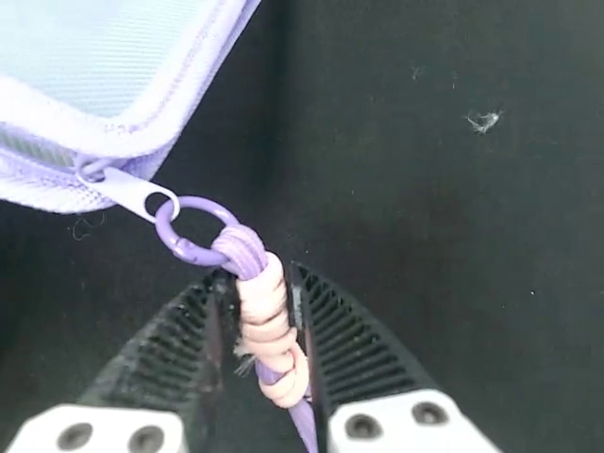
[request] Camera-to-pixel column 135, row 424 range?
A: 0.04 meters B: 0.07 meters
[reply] B
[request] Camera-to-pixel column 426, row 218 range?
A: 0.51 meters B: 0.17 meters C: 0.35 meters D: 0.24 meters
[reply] D
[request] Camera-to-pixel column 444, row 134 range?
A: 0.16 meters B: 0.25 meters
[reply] B
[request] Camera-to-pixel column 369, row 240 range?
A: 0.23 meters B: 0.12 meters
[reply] A
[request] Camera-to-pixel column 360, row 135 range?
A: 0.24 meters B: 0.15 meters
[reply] A
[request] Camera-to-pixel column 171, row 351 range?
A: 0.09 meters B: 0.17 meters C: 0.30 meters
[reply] A
